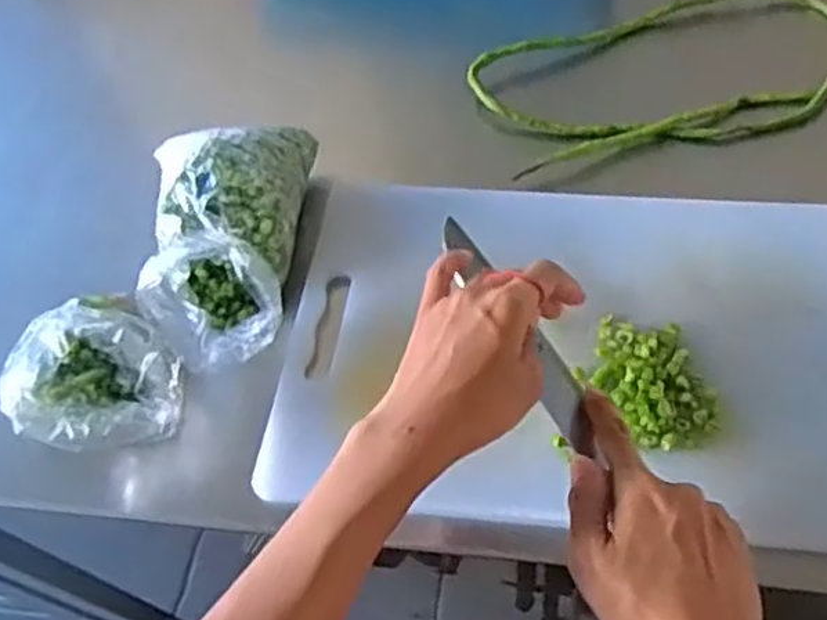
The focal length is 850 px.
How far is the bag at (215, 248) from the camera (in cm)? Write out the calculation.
Edge pixels: (239, 127), (206, 371)
Actual size ≈ 15.2 cm
Size in pixels = √((239 - 206)² + (371 - 127)²) = 246 px
Distance from the camera = focal length × actual size / size in pixels = 850 × 15.2 / 246 = 52.5 cm
